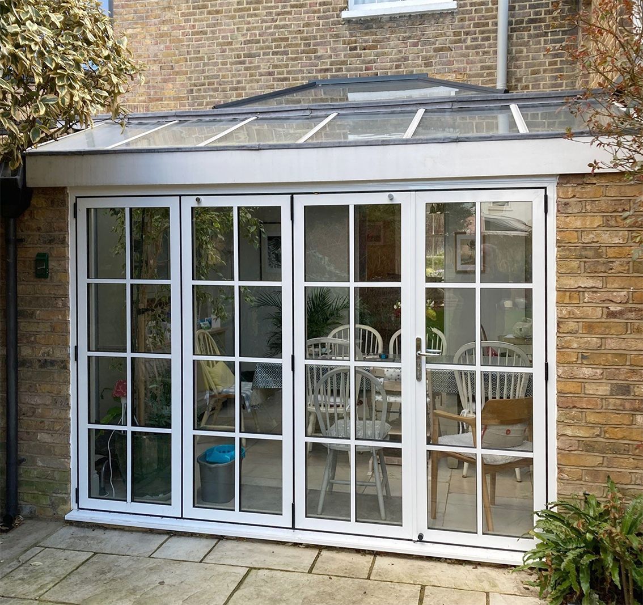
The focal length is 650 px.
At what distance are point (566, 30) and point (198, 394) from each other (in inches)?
198

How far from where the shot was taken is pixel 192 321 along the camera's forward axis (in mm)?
4297

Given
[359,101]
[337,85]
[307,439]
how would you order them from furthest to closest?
[337,85] → [359,101] → [307,439]

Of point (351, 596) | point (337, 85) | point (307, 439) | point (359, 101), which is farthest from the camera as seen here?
point (337, 85)

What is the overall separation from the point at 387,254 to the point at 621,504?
190 cm

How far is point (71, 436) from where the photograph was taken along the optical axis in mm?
4449

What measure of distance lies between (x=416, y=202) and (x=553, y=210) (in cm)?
78

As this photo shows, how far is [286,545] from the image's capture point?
161 inches

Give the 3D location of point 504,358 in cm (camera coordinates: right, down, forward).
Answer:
(108, 33, 385)

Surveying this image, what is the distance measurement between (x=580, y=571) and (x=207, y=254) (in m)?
2.82

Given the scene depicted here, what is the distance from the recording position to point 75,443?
4469 millimetres

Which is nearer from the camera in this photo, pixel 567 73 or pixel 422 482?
pixel 422 482

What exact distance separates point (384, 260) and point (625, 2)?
5.98ft

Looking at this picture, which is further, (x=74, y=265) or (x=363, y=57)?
(x=363, y=57)

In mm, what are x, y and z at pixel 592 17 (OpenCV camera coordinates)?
(2420, -2545, 5809)

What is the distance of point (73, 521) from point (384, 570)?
7.06 ft

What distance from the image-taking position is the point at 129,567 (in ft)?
12.6

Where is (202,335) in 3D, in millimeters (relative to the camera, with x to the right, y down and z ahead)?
(-786, 217, 4297)

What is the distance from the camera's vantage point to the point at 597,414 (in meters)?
3.65

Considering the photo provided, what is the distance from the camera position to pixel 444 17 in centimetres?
668

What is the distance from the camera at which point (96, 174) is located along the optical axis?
4230 mm

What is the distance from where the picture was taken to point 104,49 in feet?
13.0
